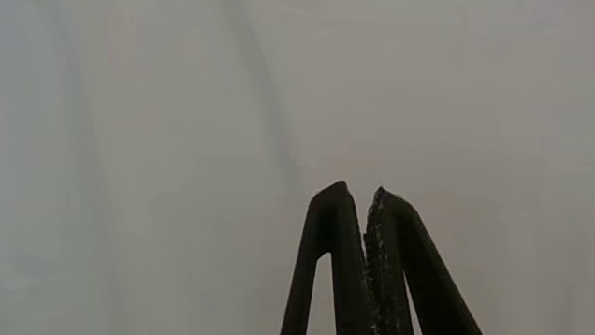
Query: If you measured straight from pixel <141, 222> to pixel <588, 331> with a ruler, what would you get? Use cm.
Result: 23.7
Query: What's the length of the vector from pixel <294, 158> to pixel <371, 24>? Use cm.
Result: 8.8
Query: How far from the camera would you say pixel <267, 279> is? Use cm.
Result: 29.7
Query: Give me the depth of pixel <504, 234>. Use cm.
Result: 31.4
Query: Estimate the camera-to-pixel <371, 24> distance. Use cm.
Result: 34.1
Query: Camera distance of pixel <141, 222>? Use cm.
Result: 29.7
